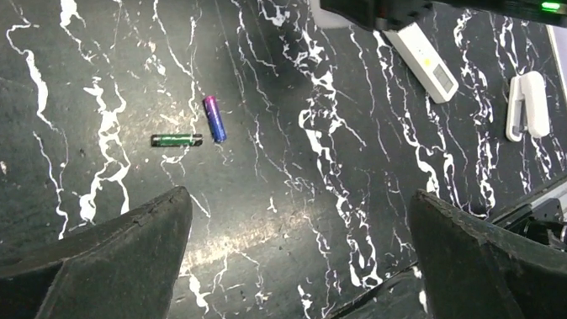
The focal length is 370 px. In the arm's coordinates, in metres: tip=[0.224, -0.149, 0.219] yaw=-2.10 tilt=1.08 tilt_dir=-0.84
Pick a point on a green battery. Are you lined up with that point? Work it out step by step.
Green battery: pixel (161, 140)
Where the gripper would land, going straight down: (188, 195)
Gap right in the picture ≈ -0.027 m
Gap up in the picture ≈ 0.047 m
Picture right, in the arm's axes = (cos(yaw), sin(yaw)) = (cos(-2.10), sin(-2.10)) = (-0.505, -0.863)
Picture up, in the arm's axes = (-sin(yaw), cos(yaw)) = (0.863, -0.505)
Move = gap right × picture right + gap up × picture up = -0.027 × (-0.505, -0.863) + 0.047 × (0.863, -0.505) = (0.054, 0.000) m
Goal = tip + move = (0.224, -0.149) + (0.054, 0.000) = (0.278, -0.149) m
Length of the move = √(0.054² + 0.000²) = 0.054 m
Lined up (within 0.02 m)? 0.054 ≥ 0.02, so no
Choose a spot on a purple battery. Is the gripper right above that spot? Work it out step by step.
Purple battery: pixel (210, 102)
Where the gripper would land, going straight down: (188, 195)
Gap right in the picture ≈ 0.014 m
Gap up in the picture ≈ 0.085 m
Picture right, in the arm's axes = (cos(yaw), sin(yaw)) = (cos(-2.10), sin(-2.10)) = (-0.505, -0.863)
Picture up, in the arm's axes = (-sin(yaw), cos(yaw)) = (0.863, -0.505)
Move = gap right × picture right + gap up × picture up = 0.014 × (-0.505, -0.863) + 0.085 × (0.863, -0.505) = (0.066, -0.055) m
Goal = tip + move = (0.224, -0.149) + (0.066, -0.055) = (0.290, -0.204) m
Length of the move = √(0.066² + (-0.055)²) = 0.086 m
Lined up (within 0.02 m)? 0.086 ≥ 0.02, so no
